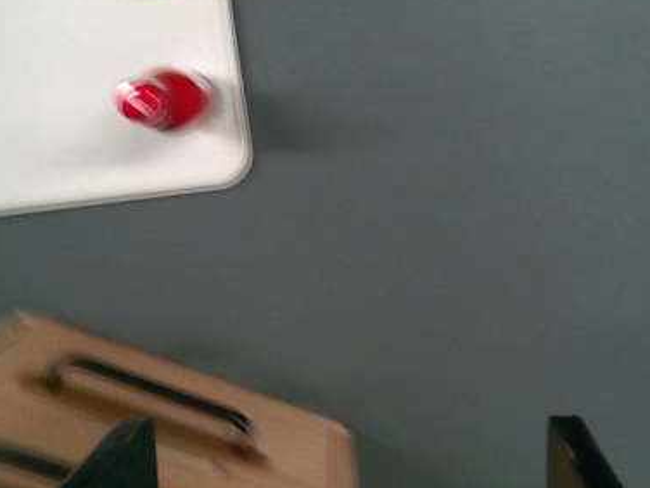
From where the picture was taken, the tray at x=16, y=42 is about 61.5 centimeters away.
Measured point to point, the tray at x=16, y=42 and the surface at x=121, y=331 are 28.4 centimeters apart.
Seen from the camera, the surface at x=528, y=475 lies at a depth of 69.6 centimeters.
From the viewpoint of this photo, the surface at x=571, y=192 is 63.9 centimeters away.
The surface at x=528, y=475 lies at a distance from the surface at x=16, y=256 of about 55.4 centimeters.
